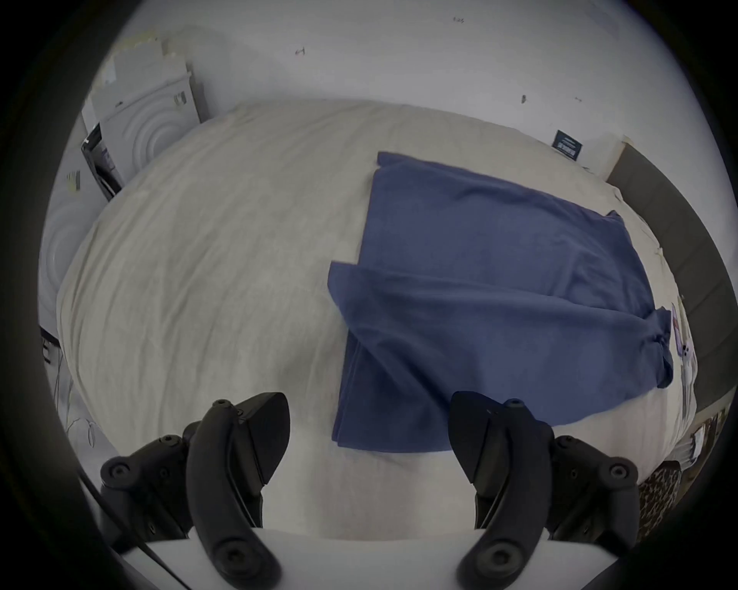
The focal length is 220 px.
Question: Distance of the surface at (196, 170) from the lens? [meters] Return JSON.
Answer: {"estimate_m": 0.300}

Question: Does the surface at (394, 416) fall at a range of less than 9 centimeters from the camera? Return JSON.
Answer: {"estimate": false}

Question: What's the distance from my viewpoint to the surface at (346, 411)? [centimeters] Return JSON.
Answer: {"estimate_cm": 12.8}

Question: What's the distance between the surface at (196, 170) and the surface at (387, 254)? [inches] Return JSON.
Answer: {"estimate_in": 17.2}

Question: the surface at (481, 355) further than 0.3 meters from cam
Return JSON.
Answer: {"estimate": false}

